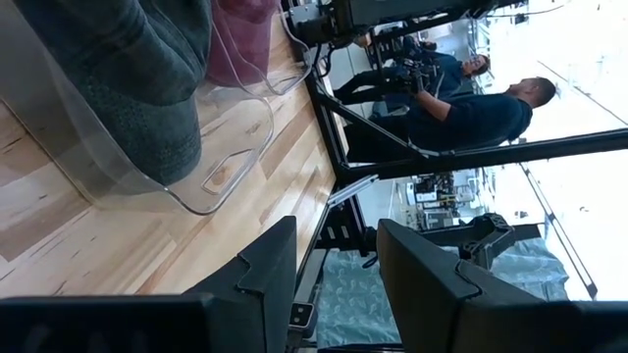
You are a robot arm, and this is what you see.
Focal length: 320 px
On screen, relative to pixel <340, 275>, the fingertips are higher.
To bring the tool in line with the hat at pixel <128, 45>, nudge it left.
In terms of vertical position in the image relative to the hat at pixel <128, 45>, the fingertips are further down.
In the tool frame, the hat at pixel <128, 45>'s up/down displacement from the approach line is 0.067 m up.
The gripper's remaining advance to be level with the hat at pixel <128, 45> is 0.111 m.
